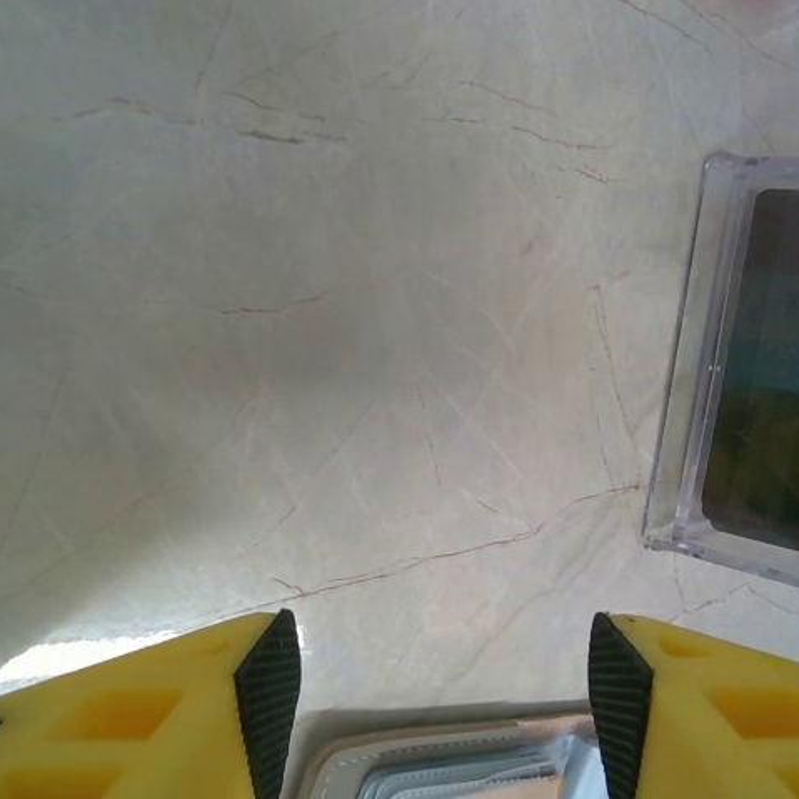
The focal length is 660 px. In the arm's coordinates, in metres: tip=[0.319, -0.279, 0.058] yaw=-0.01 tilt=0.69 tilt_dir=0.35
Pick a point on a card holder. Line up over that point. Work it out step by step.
Card holder: pixel (449, 771)
Spot straight below the gripper: (316, 553)
Gap right in the picture ≈ 0.026 m
Gap up in the picture ≈ -0.057 m
Picture right, in the arm's axes = (cos(yaw), sin(yaw)) = (cos(-0.01), sin(-0.01)) = (1.000, -0.010)
Picture up, in the arm's axes = (-sin(yaw), cos(yaw)) = (0.010, 1.000)
Move = gap right × picture right + gap up × picture up = 0.026 × (1.000, -0.010) + (-0.057) × (0.010, 1.000) = (0.025, -0.057) m
Target = tip + move = (0.319, -0.279) + (0.025, -0.057) = (0.344, -0.336) m
Length of the move = √(0.025² + (-0.057)²) = 0.062 m
Already lined up (within 0.02 m)? 0.062 ≥ 0.02, so no
